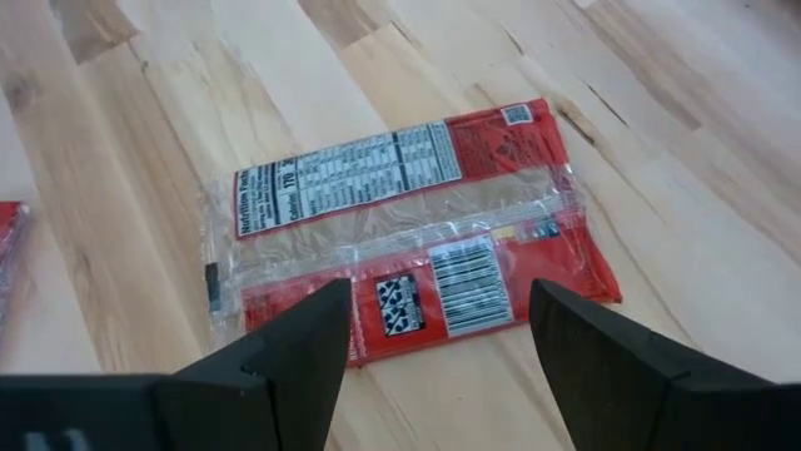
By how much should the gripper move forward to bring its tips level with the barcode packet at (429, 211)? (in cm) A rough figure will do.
8
